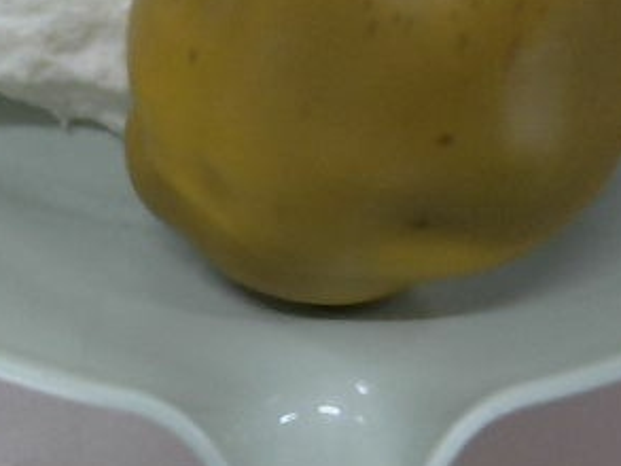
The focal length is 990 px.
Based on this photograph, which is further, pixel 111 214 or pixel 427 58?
pixel 111 214

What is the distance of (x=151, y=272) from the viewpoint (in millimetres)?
167

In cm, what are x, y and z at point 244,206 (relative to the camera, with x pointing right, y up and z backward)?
(-0.9, 0.4, -13.6)

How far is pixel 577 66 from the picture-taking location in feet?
0.41

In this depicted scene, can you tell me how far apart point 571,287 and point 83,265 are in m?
0.08

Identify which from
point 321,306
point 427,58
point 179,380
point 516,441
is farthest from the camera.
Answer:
point 516,441

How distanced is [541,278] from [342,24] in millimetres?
63

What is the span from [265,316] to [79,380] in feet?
0.12

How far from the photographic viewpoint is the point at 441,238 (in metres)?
0.13

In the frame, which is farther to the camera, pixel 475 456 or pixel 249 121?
pixel 475 456

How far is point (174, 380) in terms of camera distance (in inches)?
5.53

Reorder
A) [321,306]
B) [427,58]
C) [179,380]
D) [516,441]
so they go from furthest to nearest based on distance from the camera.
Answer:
1. [516,441]
2. [321,306]
3. [179,380]
4. [427,58]

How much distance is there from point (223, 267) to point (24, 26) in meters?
0.06

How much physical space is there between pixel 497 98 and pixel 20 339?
0.07 m

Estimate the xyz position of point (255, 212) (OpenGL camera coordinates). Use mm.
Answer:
(-8, 3, -136)

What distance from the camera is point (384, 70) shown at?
0.390 feet

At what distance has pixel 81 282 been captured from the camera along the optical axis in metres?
0.16

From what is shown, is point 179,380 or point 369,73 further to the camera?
point 179,380

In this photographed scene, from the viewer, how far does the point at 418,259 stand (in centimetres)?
13.7

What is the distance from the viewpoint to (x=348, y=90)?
0.395ft

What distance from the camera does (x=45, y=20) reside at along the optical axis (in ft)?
0.56

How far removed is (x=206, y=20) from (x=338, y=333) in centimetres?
5.4

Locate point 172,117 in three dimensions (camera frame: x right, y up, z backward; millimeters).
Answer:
(-19, 16, -137)
